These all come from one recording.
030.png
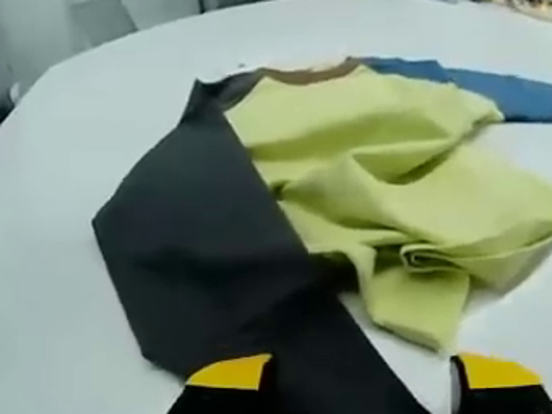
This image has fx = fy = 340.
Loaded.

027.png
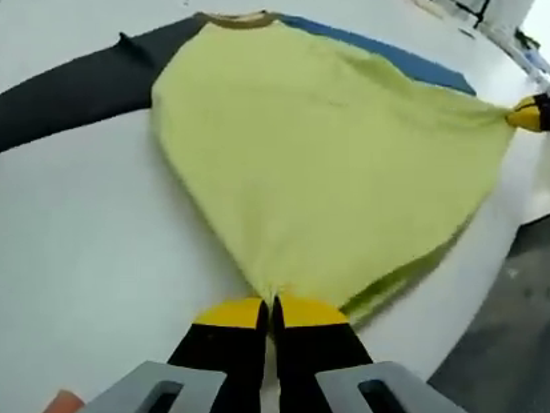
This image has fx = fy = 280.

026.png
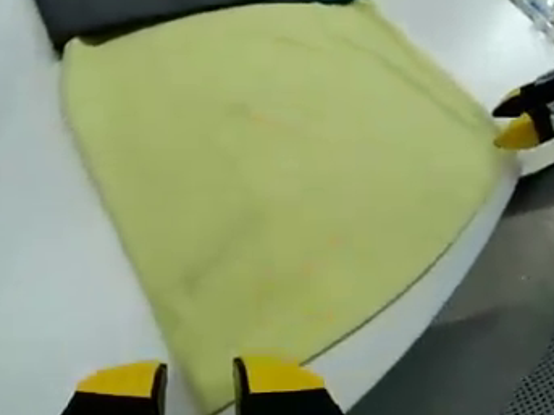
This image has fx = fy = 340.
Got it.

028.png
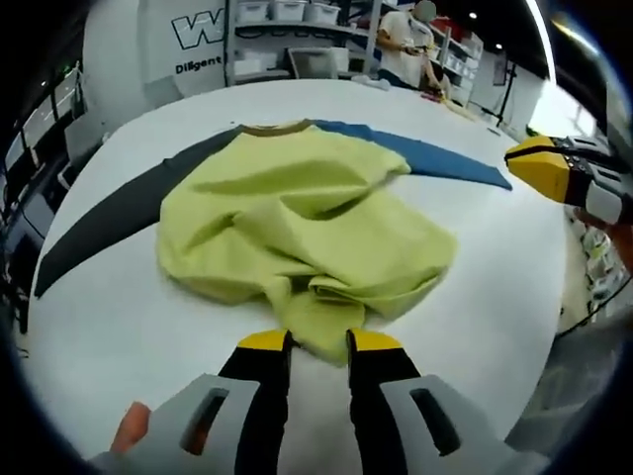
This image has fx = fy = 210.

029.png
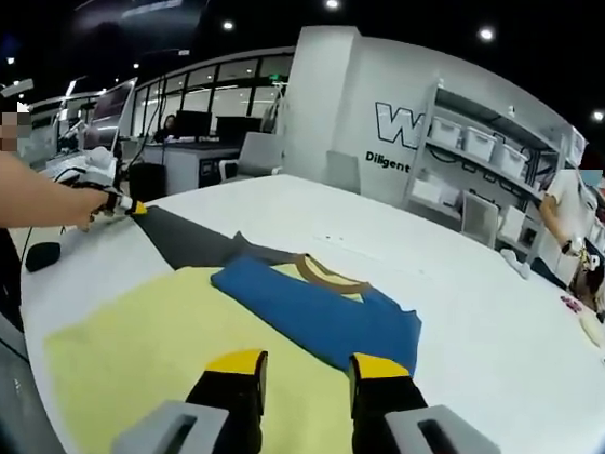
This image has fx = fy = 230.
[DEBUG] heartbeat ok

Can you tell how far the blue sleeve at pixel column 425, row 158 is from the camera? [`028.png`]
0.293 meters
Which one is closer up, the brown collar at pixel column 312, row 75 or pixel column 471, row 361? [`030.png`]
Pixel column 471, row 361
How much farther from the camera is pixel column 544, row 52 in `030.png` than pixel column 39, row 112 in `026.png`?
0.294 meters
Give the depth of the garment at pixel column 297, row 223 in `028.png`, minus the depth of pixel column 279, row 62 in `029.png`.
-2.783 meters
